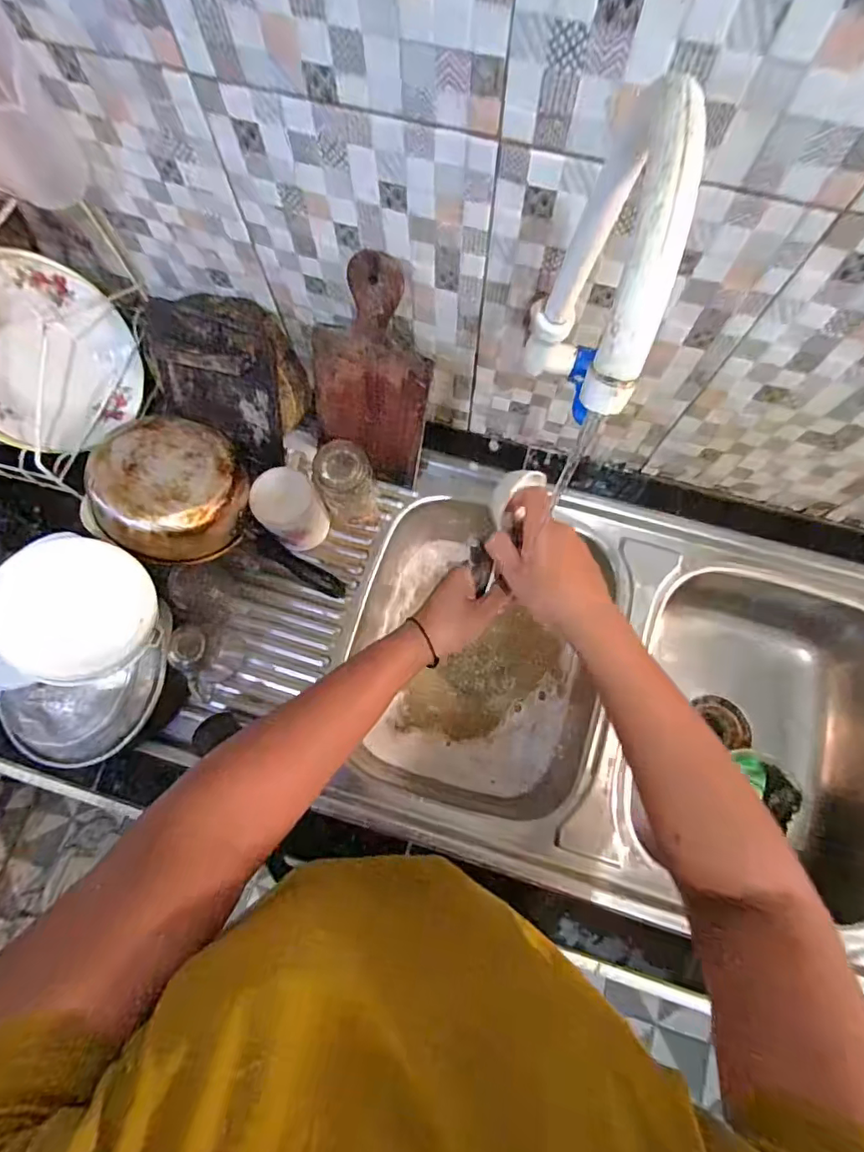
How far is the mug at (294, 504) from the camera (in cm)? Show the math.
Edges: (257, 477), (325, 540)
Physical size ≈ 12.1 cm
Size in the image = √((325 - 257)² + (540 - 477)²) = 93 px
Focal length ≈ 530 px
Distance from the camera = focal length × physical size / size in the image = 530 × 12.1 / 93 = 69.0 cm
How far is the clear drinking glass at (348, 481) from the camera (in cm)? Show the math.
Edges: (327, 442), (367, 522)
Physical size ≈ 11.6 cm
Size in the image = √((367 - 327)² + (522 - 442)²) = 89 px
Distance from the camera = focal length × physical size / size in the image = 530 × 11.6 / 89 = 69.1 cm
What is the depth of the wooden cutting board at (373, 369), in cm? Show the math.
Edges: (378, 250), (378, 478)
Physical size ≈ 27.4 cm
Size in the image = 478 - 250 = 228 px
Distance from the camera = focal length × physical size / size in the image = 530 × 27.4 / 228 = 63.7 cm
